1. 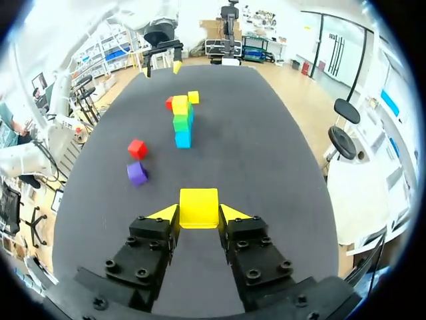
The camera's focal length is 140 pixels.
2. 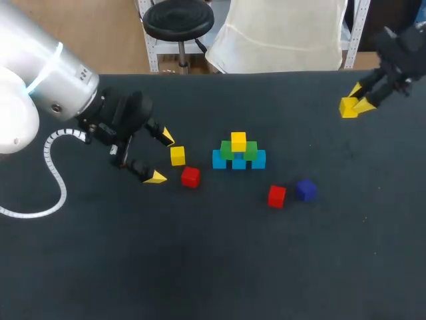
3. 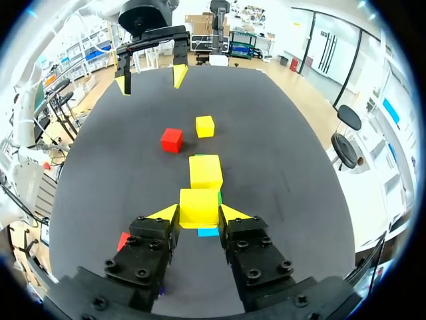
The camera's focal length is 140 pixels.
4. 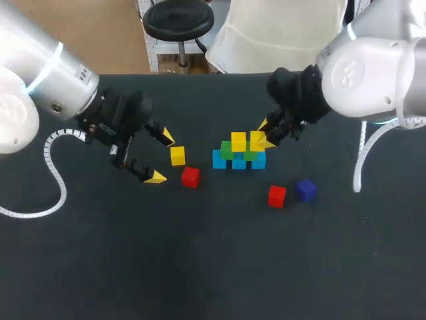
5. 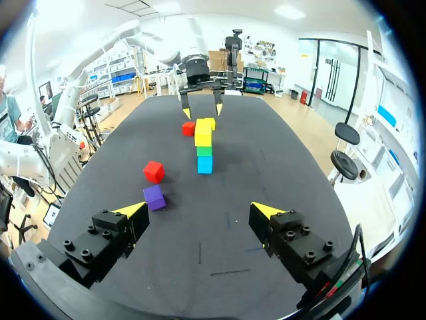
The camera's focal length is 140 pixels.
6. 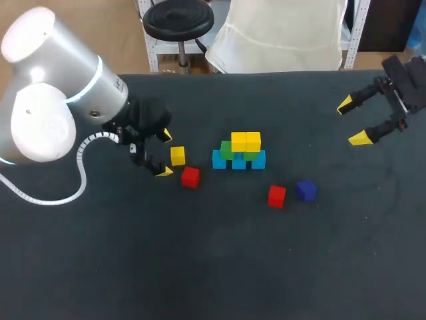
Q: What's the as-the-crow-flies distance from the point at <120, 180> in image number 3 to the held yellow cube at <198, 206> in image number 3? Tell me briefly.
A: About 182mm.
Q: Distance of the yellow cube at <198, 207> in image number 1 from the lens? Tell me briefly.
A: Close to 100mm.
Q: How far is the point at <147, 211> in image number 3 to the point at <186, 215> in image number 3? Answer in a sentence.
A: They're about 123mm apart.
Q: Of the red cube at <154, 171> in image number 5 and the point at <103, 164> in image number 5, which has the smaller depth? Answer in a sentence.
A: It looks like the red cube at <154, 171> in image number 5 is nearer.
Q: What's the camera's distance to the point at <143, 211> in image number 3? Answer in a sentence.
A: It's about 186mm away.
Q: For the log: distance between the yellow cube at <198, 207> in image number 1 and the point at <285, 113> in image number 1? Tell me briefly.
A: Best guess: 426mm.
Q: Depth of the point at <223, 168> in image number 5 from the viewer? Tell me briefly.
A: Roughly 308mm.
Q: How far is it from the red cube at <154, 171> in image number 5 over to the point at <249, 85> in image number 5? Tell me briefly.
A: Best guess: 4080mm.
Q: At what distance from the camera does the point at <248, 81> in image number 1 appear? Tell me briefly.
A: 527mm from the camera.
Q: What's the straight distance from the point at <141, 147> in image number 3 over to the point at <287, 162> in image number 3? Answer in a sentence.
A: That's roughly 291mm.
